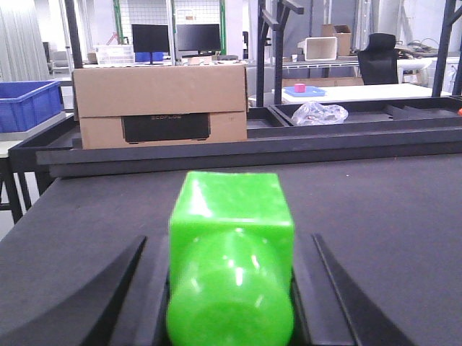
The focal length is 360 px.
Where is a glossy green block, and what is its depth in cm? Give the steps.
Position in the image: (231, 217)
Opposite edges: (169, 258), (292, 258)
Size in the image = 292 − 169 = 123 px
Actual size ≈ 3.1 cm
Depth = focal length × actual size / size in the image = 360 × 3.1 / 123 = 9.1 cm
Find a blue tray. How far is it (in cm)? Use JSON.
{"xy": [315, 91], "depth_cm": 235.5}
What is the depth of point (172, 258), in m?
0.091
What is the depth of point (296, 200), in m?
0.822
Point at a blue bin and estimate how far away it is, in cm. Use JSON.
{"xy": [25, 104], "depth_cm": 148.4}
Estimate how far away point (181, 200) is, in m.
0.100
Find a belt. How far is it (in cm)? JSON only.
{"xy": [375, 217], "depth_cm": 74.4}
